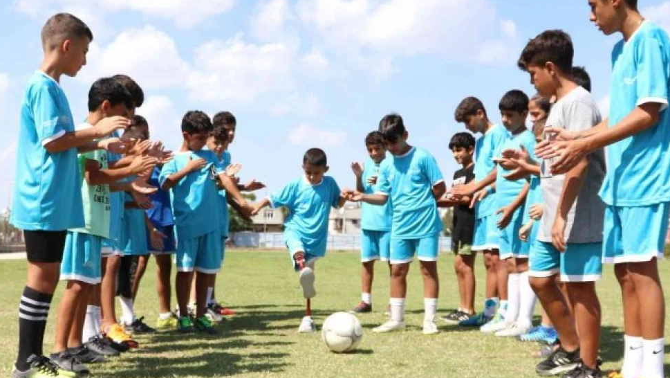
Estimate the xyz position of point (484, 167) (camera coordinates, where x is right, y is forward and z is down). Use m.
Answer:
(1.72, 8.18, -0.24)

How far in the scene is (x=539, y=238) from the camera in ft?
16.3

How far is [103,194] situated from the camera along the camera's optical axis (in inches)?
217

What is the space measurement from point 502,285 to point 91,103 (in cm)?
478

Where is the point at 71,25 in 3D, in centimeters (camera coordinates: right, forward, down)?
(-176, 479, -109)

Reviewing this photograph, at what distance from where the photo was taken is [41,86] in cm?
460

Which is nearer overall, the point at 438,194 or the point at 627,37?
the point at 627,37

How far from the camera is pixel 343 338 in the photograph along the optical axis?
588cm

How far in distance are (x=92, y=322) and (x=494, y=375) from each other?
3.29 m

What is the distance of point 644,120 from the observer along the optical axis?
151 inches

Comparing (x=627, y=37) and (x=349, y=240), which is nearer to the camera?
(x=627, y=37)

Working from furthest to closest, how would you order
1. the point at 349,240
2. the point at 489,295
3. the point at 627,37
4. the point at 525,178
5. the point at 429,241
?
the point at 349,240 → the point at 489,295 → the point at 429,241 → the point at 525,178 → the point at 627,37

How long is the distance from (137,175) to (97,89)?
75cm

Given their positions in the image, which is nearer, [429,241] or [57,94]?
[57,94]

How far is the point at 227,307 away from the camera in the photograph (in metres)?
10.5

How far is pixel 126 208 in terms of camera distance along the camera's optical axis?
727 cm

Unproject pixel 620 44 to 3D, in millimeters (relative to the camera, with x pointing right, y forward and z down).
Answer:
(1715, 4261, -866)

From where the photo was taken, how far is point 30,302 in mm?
4552

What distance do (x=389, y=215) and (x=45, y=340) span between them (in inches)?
205

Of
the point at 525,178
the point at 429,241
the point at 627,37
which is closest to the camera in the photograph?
the point at 627,37

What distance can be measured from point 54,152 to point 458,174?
6.13 m

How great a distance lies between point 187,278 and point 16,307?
3748 millimetres

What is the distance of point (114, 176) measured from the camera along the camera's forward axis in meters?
5.22
